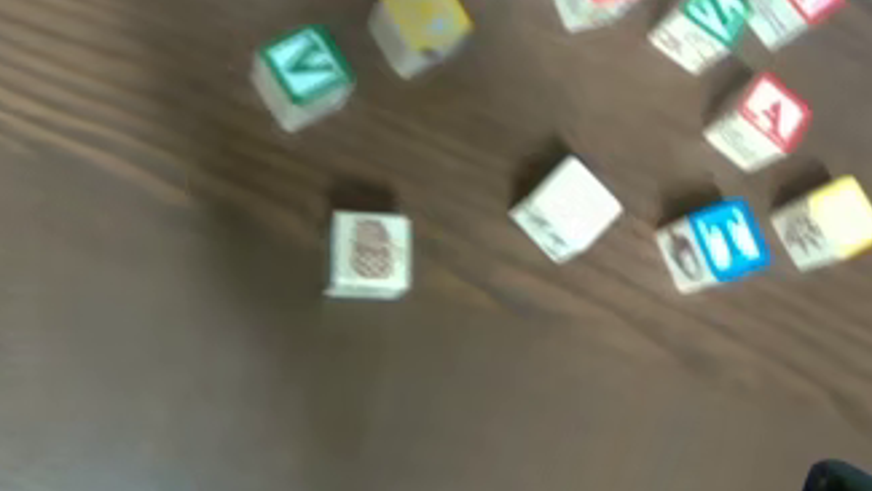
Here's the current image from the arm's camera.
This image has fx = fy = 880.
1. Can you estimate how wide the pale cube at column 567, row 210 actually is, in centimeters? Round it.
4 centimeters
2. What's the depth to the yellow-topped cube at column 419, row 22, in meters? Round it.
0.38 meters
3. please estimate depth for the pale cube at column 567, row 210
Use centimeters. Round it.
37 centimeters
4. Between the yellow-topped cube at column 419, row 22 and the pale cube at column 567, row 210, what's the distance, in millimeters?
104 millimeters
